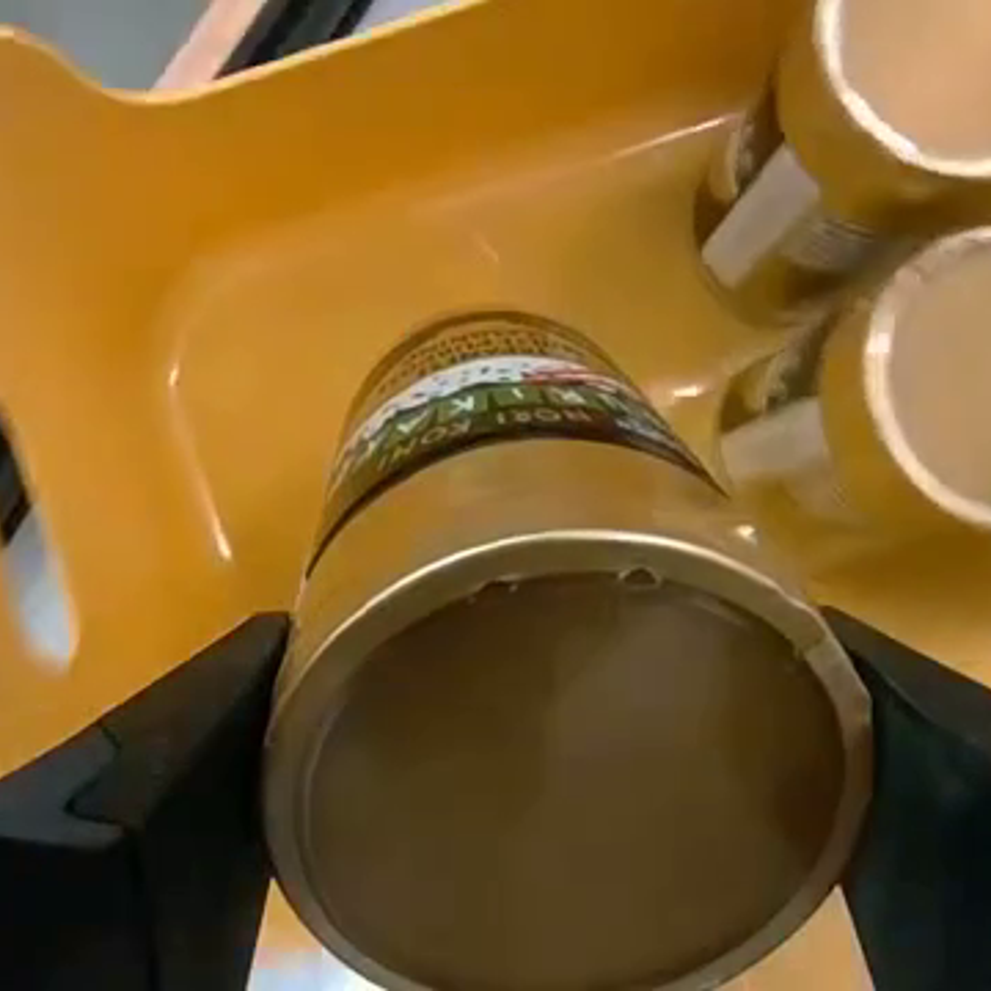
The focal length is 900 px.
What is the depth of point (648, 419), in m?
0.111
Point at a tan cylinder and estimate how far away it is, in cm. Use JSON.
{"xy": [568, 747], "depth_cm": 8.3}
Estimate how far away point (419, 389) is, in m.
0.122
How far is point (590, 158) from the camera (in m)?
0.276
